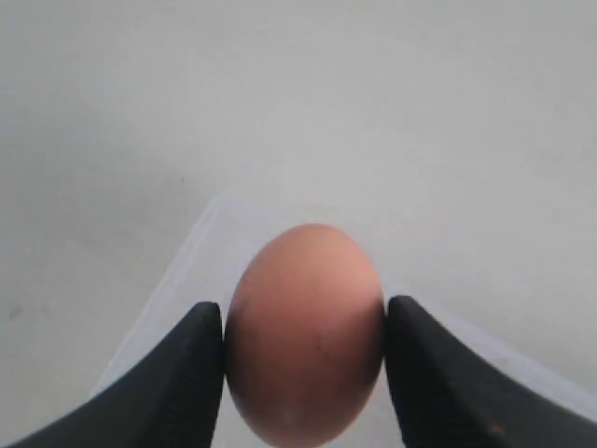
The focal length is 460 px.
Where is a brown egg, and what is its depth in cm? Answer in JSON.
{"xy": [305, 322], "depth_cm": 10.3}
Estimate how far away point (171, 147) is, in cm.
27.8
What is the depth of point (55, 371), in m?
0.26
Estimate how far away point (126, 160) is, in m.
0.29
